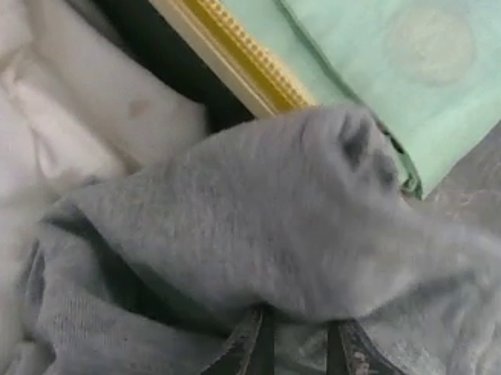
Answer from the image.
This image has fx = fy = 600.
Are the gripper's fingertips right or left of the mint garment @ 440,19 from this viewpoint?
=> Left
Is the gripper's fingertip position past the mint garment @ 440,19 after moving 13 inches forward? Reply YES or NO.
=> YES
